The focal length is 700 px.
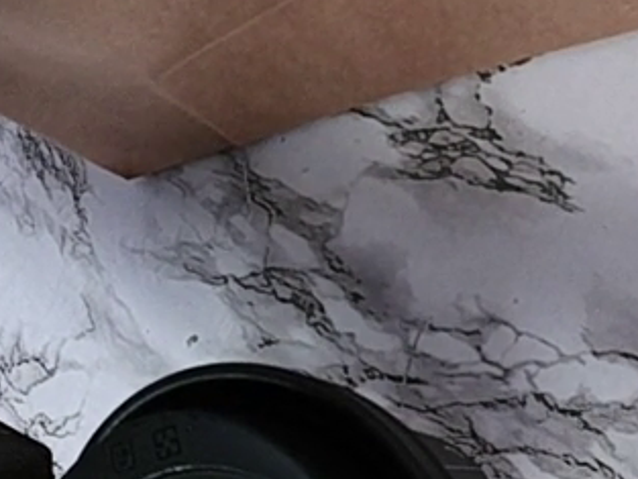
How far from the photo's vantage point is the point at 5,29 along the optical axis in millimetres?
183

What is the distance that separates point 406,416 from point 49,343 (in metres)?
0.162

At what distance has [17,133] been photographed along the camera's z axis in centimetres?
33.6

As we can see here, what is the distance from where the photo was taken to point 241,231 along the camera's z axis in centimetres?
26.3

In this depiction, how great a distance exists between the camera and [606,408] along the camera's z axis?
0.637 ft

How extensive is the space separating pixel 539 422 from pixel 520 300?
3.9 cm

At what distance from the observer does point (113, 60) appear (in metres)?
0.204

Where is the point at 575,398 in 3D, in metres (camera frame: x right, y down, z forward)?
(0.077, 0.048, 0.199)

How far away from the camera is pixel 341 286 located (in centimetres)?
24.0

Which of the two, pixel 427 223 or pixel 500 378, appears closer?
pixel 500 378

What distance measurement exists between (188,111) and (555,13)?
0.417ft

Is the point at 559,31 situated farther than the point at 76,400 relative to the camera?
No

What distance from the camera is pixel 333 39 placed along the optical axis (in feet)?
0.721

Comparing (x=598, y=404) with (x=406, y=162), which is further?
(x=406, y=162)

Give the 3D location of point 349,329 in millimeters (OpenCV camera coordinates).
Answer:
(10, 30, 235)

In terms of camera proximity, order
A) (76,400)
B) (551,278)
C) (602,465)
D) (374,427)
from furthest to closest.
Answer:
(76,400), (551,278), (602,465), (374,427)

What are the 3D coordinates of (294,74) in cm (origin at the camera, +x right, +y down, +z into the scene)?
(-0.9, -5.5, 23.3)

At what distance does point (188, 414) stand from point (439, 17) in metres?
0.155

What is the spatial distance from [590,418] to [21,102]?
0.209 metres

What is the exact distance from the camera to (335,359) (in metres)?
0.234

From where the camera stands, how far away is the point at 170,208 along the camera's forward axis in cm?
28.0

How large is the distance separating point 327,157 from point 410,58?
49mm

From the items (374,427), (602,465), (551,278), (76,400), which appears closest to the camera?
(374,427)
